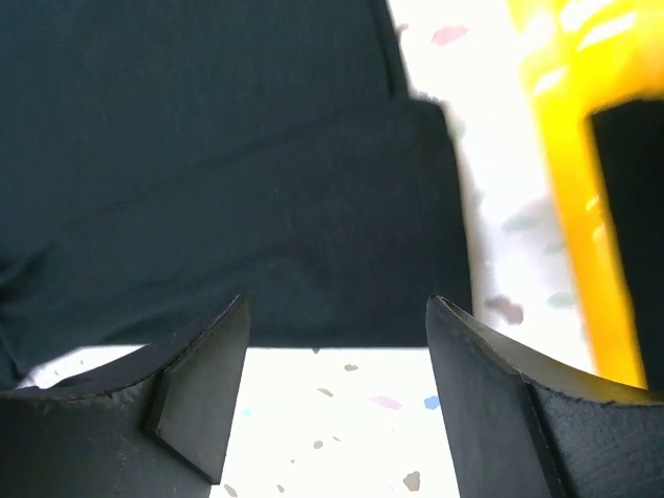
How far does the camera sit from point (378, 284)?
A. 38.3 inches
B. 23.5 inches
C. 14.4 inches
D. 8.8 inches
D
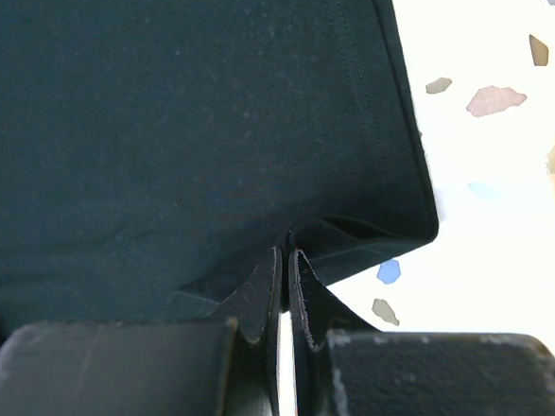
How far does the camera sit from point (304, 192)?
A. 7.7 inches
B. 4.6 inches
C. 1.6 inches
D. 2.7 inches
A
